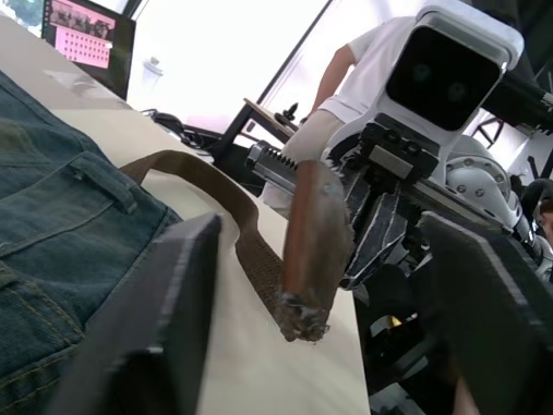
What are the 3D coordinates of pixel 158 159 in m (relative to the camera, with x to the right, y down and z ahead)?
(-0.118, -0.049, 0.434)

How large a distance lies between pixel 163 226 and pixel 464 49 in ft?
0.794

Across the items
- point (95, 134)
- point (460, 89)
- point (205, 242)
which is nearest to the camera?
point (205, 242)

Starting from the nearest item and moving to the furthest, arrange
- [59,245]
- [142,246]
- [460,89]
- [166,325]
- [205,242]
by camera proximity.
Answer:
[166,325] < [205,242] < [460,89] < [59,245] < [142,246]

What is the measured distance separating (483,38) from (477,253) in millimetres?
129

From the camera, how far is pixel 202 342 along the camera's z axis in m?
0.077

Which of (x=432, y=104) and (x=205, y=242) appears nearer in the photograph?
(x=205, y=242)

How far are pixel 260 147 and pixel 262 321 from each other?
18.4 cm

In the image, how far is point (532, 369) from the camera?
0.202 ft

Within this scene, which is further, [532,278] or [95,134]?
[95,134]

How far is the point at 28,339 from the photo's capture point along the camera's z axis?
0.545ft

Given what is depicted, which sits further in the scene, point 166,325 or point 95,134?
point 95,134

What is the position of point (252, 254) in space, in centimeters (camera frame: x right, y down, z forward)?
(-2.2, 4.3, 40.9)

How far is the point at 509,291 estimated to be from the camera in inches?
2.62

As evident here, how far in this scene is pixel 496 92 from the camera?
0.210 m

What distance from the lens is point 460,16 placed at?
0.172 meters

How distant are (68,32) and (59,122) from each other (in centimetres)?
66.0

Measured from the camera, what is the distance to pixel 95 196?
30.9 centimetres

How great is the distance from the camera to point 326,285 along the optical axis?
0.103 metres

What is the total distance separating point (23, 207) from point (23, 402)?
0.440 feet

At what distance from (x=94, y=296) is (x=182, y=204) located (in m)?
0.229

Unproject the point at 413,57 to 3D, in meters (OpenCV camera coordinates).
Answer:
(0.059, -0.065, 0.181)

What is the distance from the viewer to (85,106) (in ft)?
1.673
